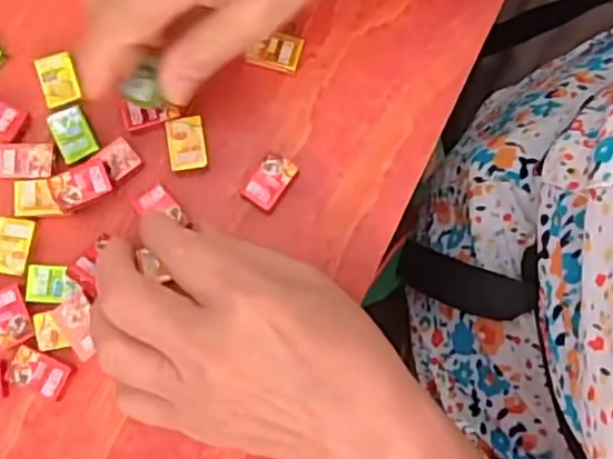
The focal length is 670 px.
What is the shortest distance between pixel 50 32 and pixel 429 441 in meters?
0.253

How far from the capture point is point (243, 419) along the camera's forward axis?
0.842 feet

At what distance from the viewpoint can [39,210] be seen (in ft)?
1.002

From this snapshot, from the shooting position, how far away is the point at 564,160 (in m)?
0.306

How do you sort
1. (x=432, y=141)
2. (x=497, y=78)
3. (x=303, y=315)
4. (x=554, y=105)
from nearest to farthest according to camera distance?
(x=303, y=315), (x=432, y=141), (x=554, y=105), (x=497, y=78)

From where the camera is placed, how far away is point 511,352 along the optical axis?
0.347 metres

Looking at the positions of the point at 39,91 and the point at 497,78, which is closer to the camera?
the point at 39,91

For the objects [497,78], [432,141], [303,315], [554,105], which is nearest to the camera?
[303,315]

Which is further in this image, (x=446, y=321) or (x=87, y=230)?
(x=446, y=321)

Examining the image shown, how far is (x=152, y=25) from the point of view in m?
0.253

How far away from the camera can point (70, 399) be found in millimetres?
299

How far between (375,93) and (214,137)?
81 millimetres

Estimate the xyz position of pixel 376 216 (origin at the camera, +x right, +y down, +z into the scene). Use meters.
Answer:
(0.033, -0.006, 0.317)

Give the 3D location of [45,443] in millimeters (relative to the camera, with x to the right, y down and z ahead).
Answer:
(-114, 93, 295)

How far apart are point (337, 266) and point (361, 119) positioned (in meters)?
0.072

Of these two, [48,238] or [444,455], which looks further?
[48,238]

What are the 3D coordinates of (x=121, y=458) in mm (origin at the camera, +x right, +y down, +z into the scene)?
(-80, 99, 295)

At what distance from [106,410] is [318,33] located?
0.202 m

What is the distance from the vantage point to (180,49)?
27.6 centimetres

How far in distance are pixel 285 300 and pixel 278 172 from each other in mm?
82

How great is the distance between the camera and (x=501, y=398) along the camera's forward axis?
0.351m

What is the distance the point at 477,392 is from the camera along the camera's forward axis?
361 millimetres
